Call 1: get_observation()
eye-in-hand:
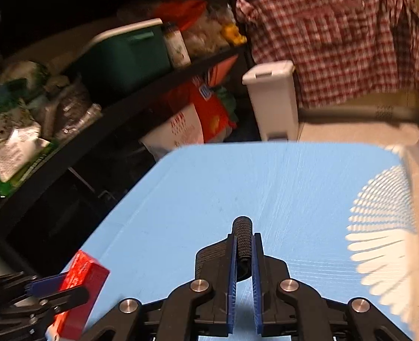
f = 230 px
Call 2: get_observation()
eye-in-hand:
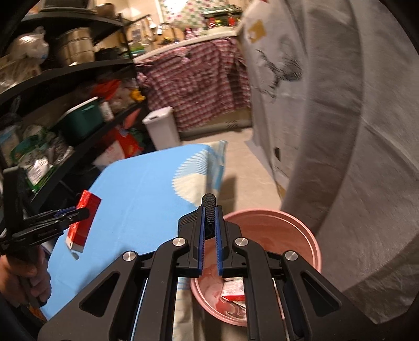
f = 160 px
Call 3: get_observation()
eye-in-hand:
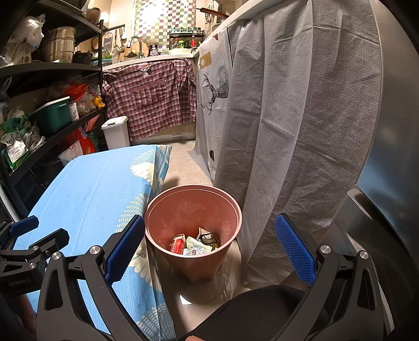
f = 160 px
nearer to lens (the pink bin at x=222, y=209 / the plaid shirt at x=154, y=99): The pink bin
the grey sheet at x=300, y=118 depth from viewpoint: 21.6 centimetres
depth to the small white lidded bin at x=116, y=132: 107.1 centimetres
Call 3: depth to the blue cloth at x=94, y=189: 41.2 centimetres
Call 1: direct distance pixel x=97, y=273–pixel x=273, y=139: 93.8 centimetres
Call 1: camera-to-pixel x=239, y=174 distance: 36.9 centimetres
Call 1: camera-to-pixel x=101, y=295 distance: 25.1 centimetres
